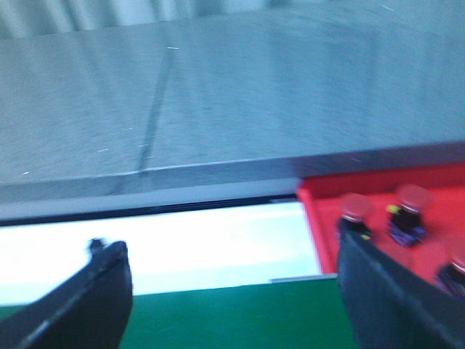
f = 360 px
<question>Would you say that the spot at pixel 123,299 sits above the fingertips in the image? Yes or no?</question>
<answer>No.</answer>
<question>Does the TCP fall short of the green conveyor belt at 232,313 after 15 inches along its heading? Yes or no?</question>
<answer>No.</answer>
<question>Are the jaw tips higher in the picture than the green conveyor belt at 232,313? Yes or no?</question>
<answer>Yes.</answer>
